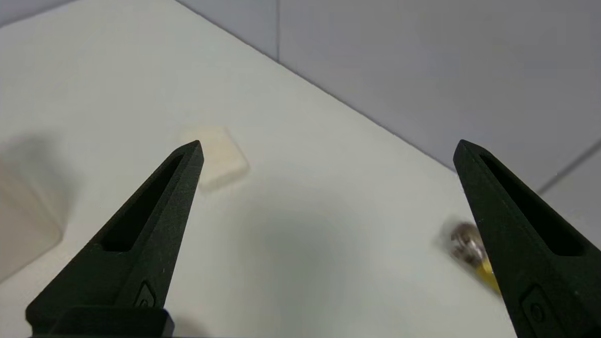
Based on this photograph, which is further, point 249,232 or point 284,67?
point 284,67

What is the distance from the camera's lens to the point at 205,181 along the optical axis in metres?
0.383

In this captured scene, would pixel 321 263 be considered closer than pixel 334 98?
Yes

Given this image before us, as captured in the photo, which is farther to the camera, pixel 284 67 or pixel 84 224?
pixel 284 67

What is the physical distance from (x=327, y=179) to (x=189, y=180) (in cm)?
32.3

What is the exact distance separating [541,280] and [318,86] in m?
0.475

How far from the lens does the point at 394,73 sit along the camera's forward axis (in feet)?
1.334

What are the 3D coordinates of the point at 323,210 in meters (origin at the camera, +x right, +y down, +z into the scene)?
(0.027, 0.050, 0.394)

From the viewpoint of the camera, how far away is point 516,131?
1.132 feet

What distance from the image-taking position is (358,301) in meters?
0.335

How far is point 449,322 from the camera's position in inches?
12.88

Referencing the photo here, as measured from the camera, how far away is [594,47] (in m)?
0.261

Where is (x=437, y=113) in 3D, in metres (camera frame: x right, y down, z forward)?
(0.165, -0.067, 0.399)

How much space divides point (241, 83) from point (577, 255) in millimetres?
497

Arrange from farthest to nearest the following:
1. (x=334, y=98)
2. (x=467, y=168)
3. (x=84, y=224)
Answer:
(x=334, y=98) → (x=84, y=224) → (x=467, y=168)

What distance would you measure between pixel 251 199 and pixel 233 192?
0.078ft

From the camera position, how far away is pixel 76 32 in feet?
1.907

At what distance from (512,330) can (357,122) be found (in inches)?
11.93

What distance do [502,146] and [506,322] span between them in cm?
18.4

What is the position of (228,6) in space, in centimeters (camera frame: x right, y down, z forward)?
(-12.2, -27.5, 55.3)

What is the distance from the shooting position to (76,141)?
17.35 inches

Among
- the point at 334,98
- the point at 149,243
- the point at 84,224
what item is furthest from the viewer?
the point at 334,98

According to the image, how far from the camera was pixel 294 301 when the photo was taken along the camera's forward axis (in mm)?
331
